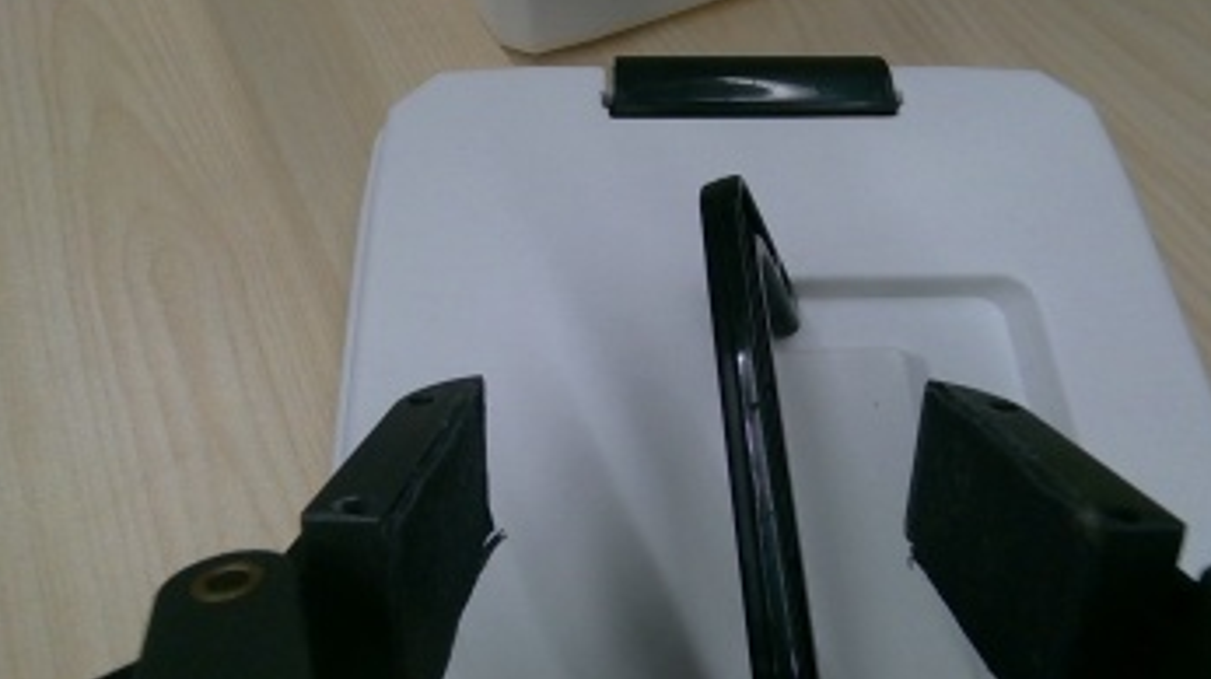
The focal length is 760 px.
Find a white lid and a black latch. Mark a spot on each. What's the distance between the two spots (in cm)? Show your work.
White lid: pixel (551, 271), depth ≈ 16.0 cm
Black latch: pixel (750, 82), depth ≈ 17.7 cm
Gap in the image plane ≈ 6.5 cm
Depth gap = 17.7 − 16.0 = 1.7 cm
Distance = √(gap in the image plane² + depth gap²) = √(6.5² + 1.7²) = 6.7 cm
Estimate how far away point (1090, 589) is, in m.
0.067
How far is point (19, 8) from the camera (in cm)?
21.7
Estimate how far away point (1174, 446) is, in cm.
14.9
